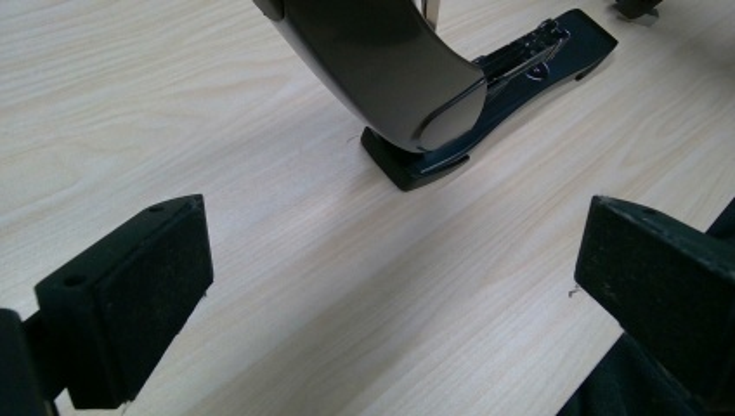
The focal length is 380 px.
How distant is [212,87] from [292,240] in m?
0.107

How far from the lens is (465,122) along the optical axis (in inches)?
6.74

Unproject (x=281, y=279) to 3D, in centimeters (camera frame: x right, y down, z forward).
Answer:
(-4.1, 3.5, 18.2)

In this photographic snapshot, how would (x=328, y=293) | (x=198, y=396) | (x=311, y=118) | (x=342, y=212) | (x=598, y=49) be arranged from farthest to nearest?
(x=598, y=49)
(x=311, y=118)
(x=342, y=212)
(x=328, y=293)
(x=198, y=396)

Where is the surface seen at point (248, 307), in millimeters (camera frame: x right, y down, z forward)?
(-54, 47, 174)

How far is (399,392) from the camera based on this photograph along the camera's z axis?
171mm

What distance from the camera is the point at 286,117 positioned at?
0.223 meters

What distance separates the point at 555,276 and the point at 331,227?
0.422 ft

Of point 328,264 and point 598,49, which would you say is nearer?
point 328,264

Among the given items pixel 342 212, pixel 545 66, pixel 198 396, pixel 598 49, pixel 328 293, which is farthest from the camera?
pixel 598 49

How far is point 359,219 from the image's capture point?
0.668 feet

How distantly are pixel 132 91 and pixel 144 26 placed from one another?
51 mm

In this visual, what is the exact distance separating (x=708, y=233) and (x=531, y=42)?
0.579ft

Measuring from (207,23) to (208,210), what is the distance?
0.134m

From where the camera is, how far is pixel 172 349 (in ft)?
0.529

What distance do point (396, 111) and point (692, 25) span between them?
401 mm

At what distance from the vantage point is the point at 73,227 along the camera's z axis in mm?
175

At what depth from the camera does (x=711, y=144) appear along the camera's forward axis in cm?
28.3

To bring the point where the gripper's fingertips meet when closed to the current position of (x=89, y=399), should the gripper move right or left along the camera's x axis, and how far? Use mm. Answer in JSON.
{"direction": "left", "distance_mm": 56}

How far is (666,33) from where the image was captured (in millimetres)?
336

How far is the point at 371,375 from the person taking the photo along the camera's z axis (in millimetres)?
172

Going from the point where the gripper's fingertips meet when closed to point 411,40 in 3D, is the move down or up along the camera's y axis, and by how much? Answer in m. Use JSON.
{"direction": "up", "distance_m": 0.048}

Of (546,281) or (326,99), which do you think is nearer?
(546,281)

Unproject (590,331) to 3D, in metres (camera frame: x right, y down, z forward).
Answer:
(0.121, 0.067, 0.200)

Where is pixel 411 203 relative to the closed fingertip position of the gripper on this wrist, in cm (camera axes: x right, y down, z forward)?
(1.5, -0.9, 10.1)

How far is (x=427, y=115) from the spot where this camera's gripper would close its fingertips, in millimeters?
48

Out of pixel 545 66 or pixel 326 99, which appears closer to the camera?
pixel 326 99
